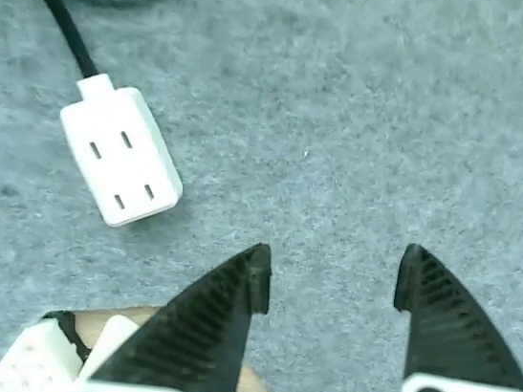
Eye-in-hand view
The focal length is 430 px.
What is the length of the outlet socket at its widest or tallest, whichever is longer in cm? Use a full sentence.
=> End to end, the outlet socket spans about 5.7 centimetres.
